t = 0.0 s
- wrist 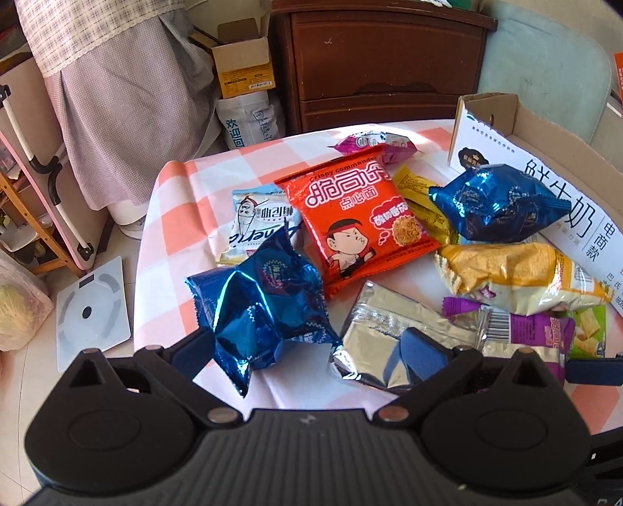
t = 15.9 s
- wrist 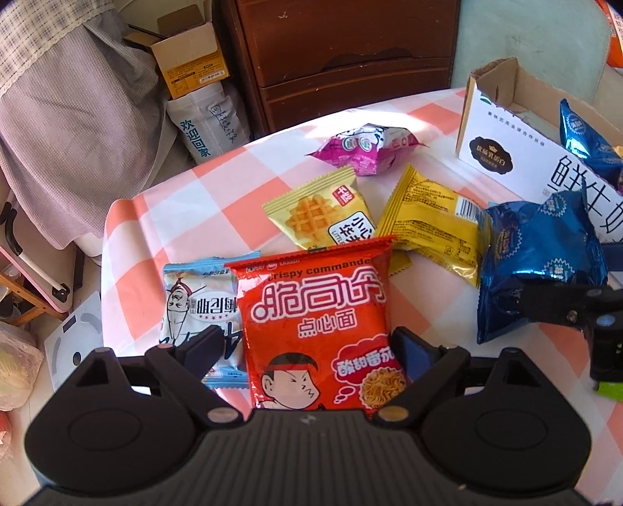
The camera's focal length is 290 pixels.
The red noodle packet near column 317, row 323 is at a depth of 0.13 metres.
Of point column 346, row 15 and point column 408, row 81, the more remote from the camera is point column 408, row 81.
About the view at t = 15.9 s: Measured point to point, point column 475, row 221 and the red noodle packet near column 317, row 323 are 0.12 metres apart.
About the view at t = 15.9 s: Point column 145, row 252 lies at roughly 0.21 metres from the camera.
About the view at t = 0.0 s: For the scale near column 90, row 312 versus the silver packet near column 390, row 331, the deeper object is the scale.
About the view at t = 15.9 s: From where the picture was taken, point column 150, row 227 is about 0.23 metres away.
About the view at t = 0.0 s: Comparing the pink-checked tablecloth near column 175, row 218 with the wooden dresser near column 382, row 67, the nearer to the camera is the pink-checked tablecloth.
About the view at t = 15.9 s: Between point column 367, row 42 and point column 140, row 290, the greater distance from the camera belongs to point column 367, row 42.
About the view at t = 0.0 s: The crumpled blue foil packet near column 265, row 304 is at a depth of 0.15 metres.
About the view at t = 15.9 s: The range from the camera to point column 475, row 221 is 0.17 metres.
